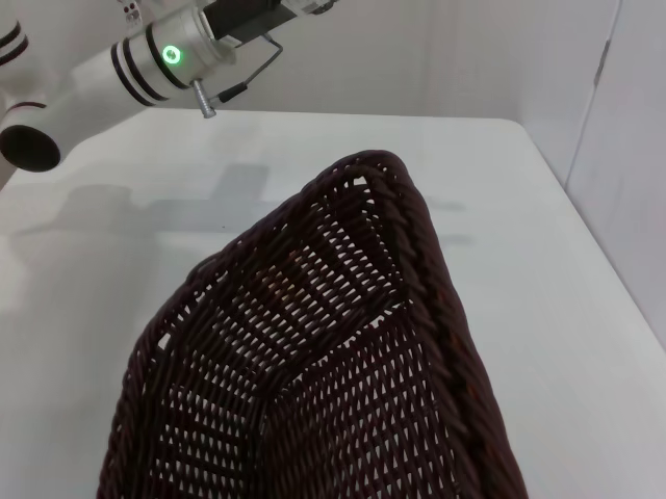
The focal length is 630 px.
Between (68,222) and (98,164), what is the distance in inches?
4.67

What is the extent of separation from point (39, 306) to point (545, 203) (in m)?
0.508

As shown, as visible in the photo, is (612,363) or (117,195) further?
(117,195)

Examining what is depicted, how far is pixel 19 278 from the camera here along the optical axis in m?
0.550

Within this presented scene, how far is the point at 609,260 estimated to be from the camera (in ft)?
1.992

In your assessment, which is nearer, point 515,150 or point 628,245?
point 628,245

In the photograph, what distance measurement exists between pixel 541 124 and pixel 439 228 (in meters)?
0.244

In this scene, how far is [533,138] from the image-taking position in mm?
806

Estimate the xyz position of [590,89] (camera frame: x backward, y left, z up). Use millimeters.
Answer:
(-647, -255, 164)

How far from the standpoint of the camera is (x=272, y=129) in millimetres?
802

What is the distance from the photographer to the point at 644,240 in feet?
1.790

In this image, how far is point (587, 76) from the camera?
2.139 ft

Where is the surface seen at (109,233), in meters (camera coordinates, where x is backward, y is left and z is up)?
(-0.613, 0.222, 0.017)

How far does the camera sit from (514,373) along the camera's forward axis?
0.484m

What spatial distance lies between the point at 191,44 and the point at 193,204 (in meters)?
0.198

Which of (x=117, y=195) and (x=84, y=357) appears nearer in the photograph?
(x=84, y=357)

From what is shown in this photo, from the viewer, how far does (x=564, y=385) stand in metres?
0.477

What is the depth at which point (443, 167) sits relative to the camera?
74.0cm

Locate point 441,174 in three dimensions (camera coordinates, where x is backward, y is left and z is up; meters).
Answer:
(-0.728, -0.117, 0.089)

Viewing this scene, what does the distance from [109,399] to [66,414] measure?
29 mm

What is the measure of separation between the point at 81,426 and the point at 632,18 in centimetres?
55.6
